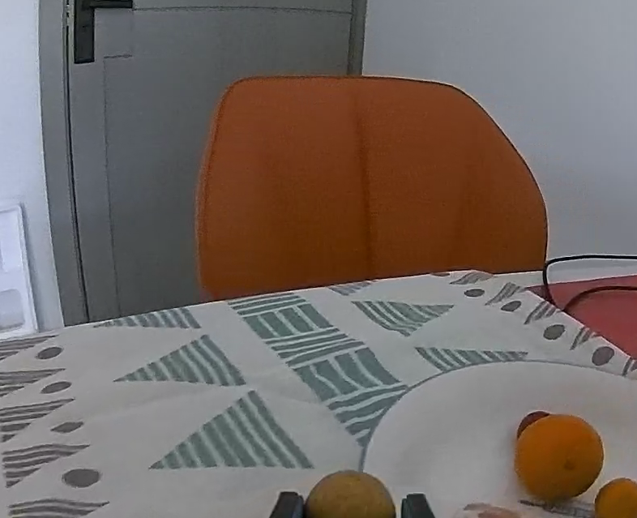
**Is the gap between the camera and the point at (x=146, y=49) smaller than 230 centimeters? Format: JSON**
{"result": true}

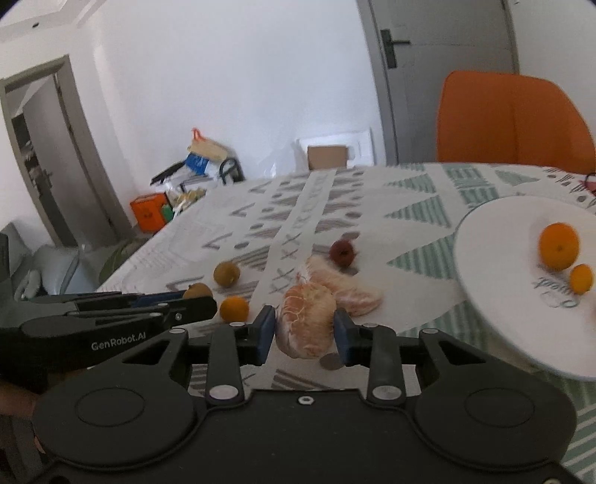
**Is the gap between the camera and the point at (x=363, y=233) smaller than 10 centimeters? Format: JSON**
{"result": false}

